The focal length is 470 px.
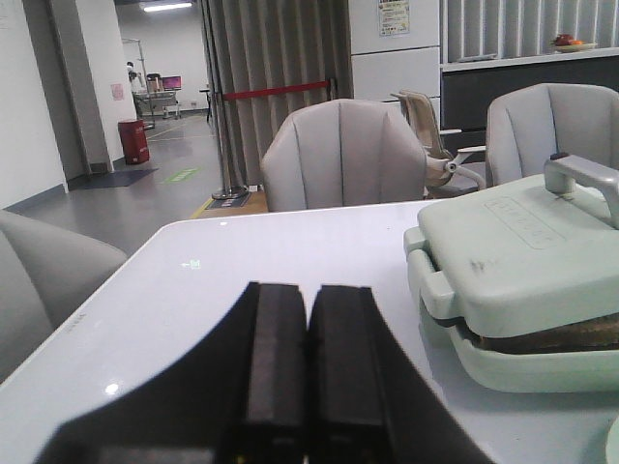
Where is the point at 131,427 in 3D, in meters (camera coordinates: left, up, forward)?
(0.024, -0.029, 0.063)

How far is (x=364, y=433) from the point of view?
71mm

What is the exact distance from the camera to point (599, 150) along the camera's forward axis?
1298mm

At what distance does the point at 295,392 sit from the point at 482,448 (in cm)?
31.9

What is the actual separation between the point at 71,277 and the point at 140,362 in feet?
1.024

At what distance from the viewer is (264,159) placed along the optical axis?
1.403 metres

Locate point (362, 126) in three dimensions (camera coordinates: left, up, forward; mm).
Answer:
(-158, 258, 1448)

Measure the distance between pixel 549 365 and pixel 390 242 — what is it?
15.99 inches

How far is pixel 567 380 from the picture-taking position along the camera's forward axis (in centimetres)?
34.4

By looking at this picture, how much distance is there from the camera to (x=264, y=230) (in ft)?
2.772

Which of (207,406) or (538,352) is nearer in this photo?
(207,406)

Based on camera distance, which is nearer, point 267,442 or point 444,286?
point 267,442

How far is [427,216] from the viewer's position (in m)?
0.512

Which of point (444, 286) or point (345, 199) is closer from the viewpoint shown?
point (444, 286)

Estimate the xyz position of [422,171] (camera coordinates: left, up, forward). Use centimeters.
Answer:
(-31.5, 11.0, 133.6)

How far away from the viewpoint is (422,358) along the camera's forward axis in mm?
444

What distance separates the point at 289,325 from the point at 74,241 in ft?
2.443

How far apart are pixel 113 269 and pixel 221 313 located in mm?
280

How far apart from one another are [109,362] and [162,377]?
1.557 feet

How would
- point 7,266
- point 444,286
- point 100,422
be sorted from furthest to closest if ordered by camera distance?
point 7,266, point 444,286, point 100,422

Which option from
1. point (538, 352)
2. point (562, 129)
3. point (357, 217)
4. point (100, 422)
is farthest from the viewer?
point (562, 129)

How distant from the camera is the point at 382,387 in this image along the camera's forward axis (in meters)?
0.079

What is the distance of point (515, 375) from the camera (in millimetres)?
345
